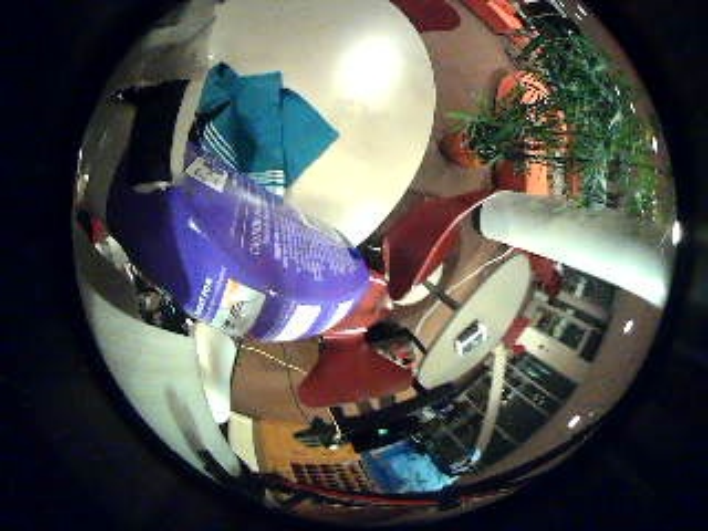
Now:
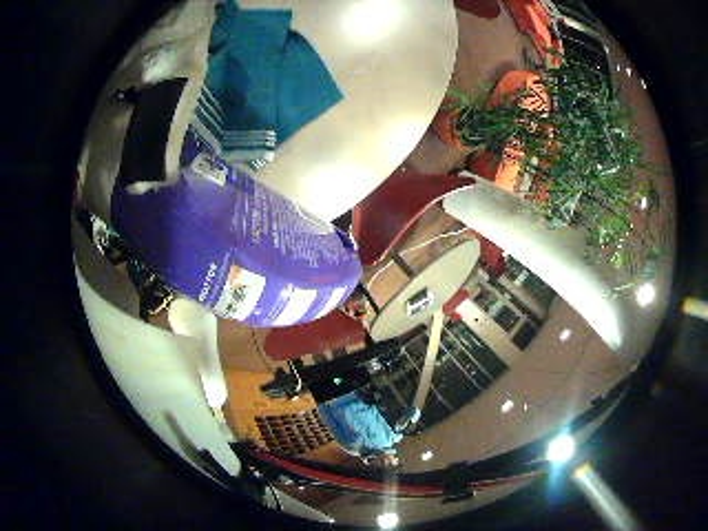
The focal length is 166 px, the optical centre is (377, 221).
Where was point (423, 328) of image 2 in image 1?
[485, 369]
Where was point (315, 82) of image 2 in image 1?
[311, 126]
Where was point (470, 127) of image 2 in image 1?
[482, 142]
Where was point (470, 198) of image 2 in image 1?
[506, 214]
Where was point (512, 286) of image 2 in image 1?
[573, 300]
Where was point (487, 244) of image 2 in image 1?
[537, 260]
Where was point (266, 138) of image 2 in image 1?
[275, 176]
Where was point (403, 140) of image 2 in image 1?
[406, 161]
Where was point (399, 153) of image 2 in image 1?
[405, 174]
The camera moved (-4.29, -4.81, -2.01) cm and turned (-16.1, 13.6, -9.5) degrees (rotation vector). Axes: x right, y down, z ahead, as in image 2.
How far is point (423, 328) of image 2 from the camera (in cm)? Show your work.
Match in image 1: (485, 369)
Lens distortion: too large to triangulate
Estimated depth ≈ 430.9 cm
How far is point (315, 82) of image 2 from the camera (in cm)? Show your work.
Match in image 1: (311, 126)
Lens distortion: too large to triangulate
Estimated depth ≈ 19.5 cm
